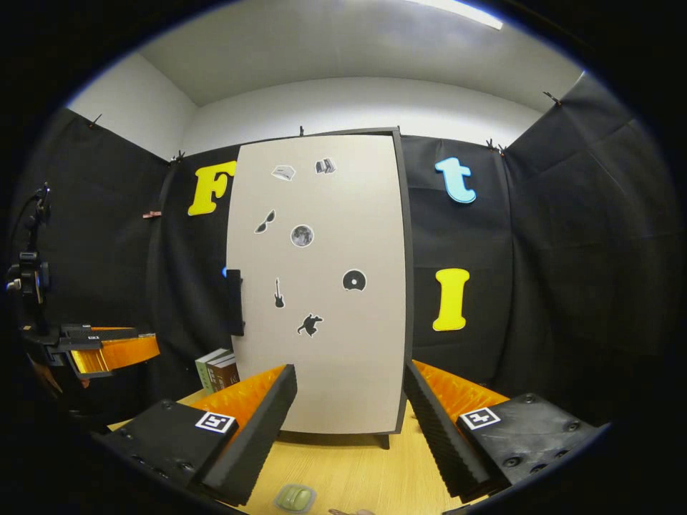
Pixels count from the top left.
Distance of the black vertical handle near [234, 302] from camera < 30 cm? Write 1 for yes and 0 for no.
0
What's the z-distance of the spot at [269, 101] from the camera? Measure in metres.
roughly 1.156 m
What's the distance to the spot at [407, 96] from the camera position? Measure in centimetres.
roughly 108.3 cm
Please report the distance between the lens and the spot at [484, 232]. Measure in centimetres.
roughly 88.8 cm
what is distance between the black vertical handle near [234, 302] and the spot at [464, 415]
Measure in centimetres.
roughly 42.5 cm
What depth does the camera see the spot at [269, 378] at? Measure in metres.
roughly 0.122 m
